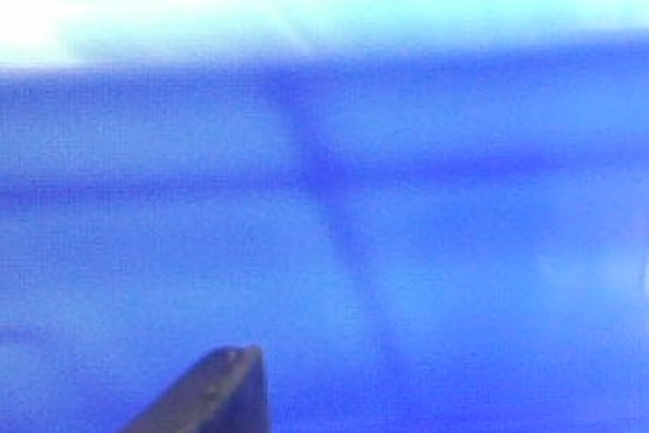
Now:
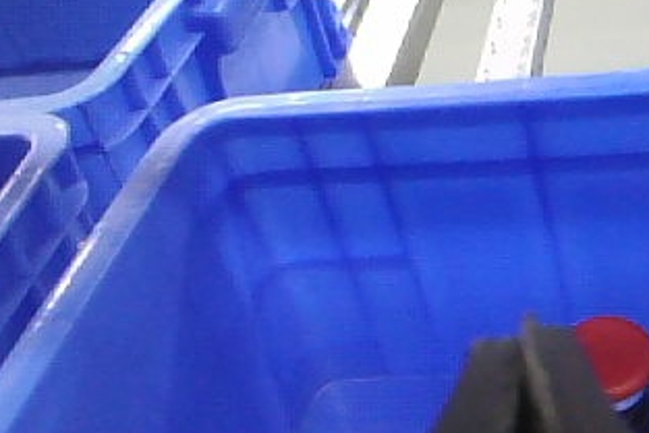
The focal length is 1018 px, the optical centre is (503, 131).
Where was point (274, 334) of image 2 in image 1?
out of view
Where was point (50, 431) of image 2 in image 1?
out of view
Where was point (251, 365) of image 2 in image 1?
out of view
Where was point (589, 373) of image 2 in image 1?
on the gripper
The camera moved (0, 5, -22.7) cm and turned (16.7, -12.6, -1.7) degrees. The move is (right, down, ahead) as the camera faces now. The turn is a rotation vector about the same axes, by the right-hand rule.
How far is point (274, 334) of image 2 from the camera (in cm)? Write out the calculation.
Same point in image 1: out of view, so can't triangulate
Estimated depth ≈ 45.7 cm
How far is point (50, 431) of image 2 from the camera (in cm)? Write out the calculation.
Same point in image 1: out of view, so can't triangulate
Estimated depth ≈ 30.8 cm
